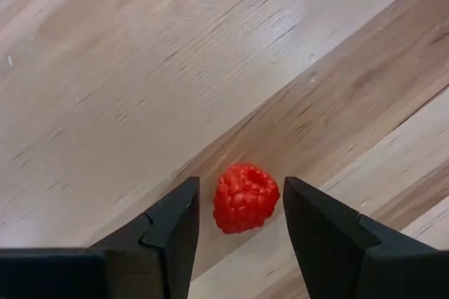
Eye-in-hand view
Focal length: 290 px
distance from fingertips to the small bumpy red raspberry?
0.006m
